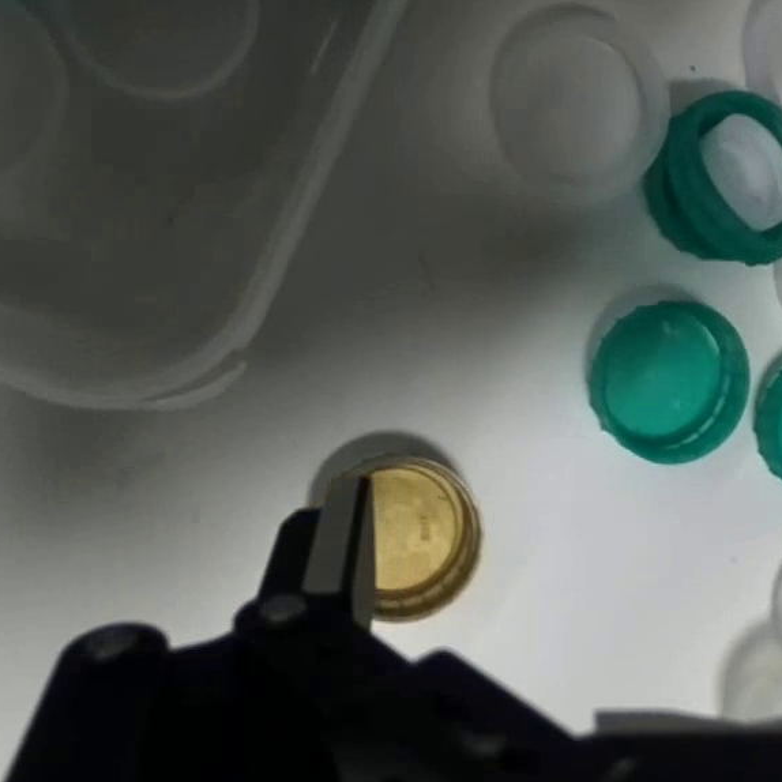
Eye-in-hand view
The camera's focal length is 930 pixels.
Please report the distance between the lens and the green cap at [670, 371]. Tell me briefly.
Answer: 236 millimetres or so.
Looking at the green cap at [670, 371], how wide is it? Tell me briefly.
Answer: 41 millimetres or so.
